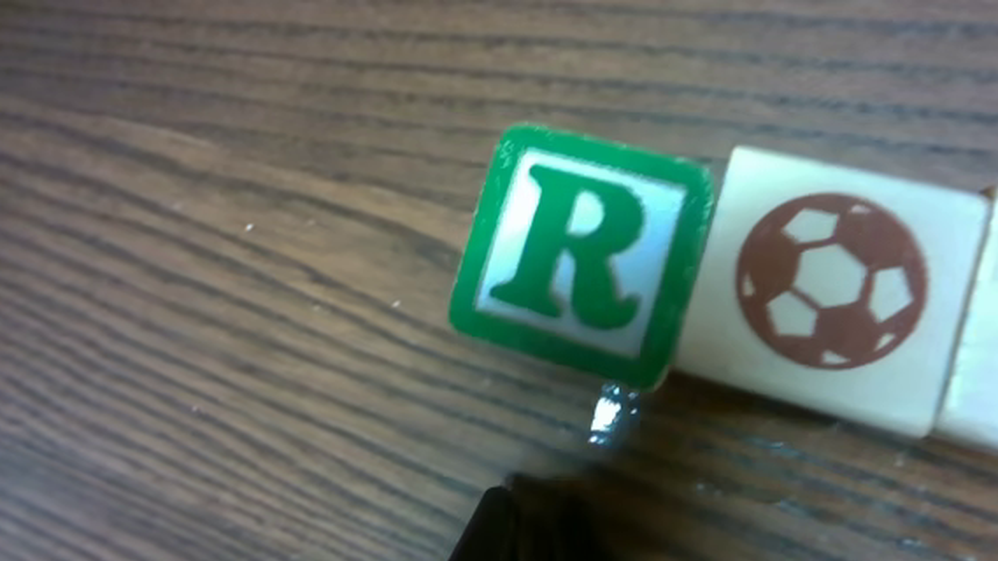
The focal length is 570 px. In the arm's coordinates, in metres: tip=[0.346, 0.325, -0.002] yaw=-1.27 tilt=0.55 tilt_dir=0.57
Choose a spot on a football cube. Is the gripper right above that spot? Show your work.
Football cube: pixel (834, 290)
Where the gripper would land: (555, 512)
Error right in the picture ≈ 0.038 m
Error up in the picture ≈ 0.035 m
Picture right, in the arm's axes = (cos(yaw), sin(yaw)) = (cos(-1.27), sin(-1.27)) = (0.296, -0.955)
Picture up, in the arm's axes = (-sin(yaw), cos(yaw)) = (0.955, 0.296)
Move = error right × picture right + error up × picture up = 0.038 × (0.296, -0.955) + 0.035 × (0.955, 0.296) = (0.045, -0.026) m
Target = tip + move = (0.346, 0.325) + (0.045, -0.026) = (0.391, 0.299) m
Length of the move = √(0.045² + (-0.026)²) = 0.052 m
Lined up (within 0.02 m)? 0.052 ≥ 0.02, so no
